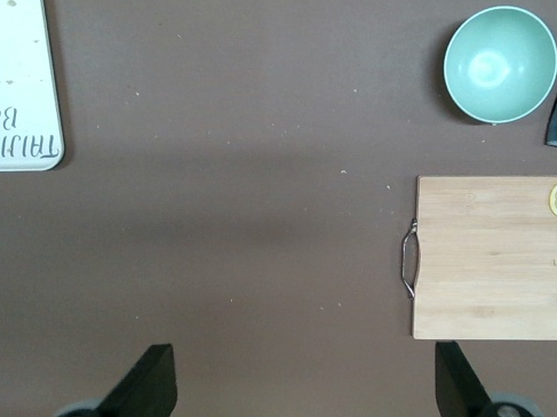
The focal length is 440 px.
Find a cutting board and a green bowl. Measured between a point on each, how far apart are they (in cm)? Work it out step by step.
Cutting board: pixel (504, 266), depth: about 60.7 cm
Green bowl: pixel (501, 61), depth: about 55.3 cm
Offset across the image: about 26.9 cm
Depth offset = 60.7 - 55.3 = 5.4 cm
Straight-line distance = sqrt(offset across the image^2 + depth offset^2) = sqrt(26.9^2 + 5.4^2) = 27.4 cm
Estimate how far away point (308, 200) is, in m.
0.607
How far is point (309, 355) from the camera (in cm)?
65.4
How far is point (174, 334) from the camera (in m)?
0.651
